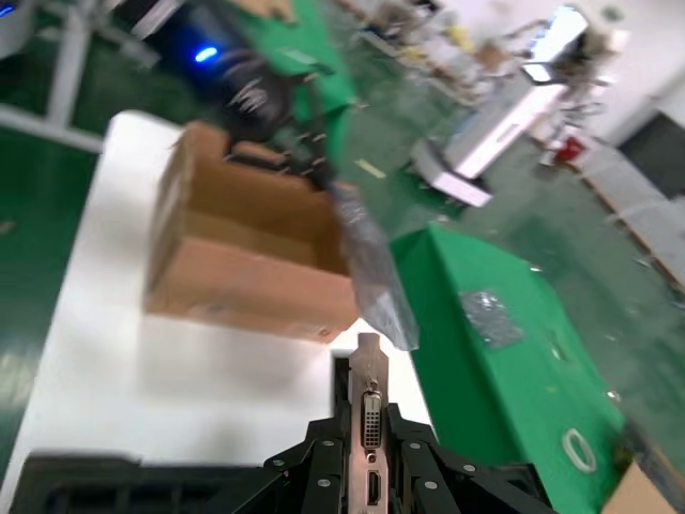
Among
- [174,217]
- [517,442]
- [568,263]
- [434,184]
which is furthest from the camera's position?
[568,263]

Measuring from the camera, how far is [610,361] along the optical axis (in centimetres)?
345.3

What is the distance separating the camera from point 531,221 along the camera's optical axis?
4663 millimetres

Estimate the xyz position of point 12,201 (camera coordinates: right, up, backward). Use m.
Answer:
(-1.059, 0.185, -1.320)

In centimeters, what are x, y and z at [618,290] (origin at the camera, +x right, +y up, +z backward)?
(318.2, -36.0, -483.7)

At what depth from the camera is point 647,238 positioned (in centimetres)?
648.2

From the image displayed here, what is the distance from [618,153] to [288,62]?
7.521m

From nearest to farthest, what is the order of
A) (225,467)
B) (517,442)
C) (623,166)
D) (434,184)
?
1. (225,467)
2. (517,442)
3. (434,184)
4. (623,166)

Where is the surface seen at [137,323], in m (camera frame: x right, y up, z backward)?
(-0.273, -0.085, -0.550)

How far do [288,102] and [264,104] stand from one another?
2.3 cm

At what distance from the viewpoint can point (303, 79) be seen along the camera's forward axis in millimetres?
373

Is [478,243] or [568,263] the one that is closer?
[478,243]

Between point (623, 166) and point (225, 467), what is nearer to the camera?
point (225, 467)

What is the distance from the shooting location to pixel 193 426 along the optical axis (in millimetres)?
507

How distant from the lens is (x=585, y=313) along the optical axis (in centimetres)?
382.8

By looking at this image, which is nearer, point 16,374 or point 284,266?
point 284,266

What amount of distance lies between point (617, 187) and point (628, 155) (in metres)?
0.536

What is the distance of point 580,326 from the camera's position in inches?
140.34

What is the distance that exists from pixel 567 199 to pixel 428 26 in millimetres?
3290

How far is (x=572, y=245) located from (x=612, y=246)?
168.3cm

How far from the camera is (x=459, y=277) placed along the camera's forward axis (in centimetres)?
120.6

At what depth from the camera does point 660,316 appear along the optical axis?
518.6 cm

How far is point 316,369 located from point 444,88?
586.1 cm
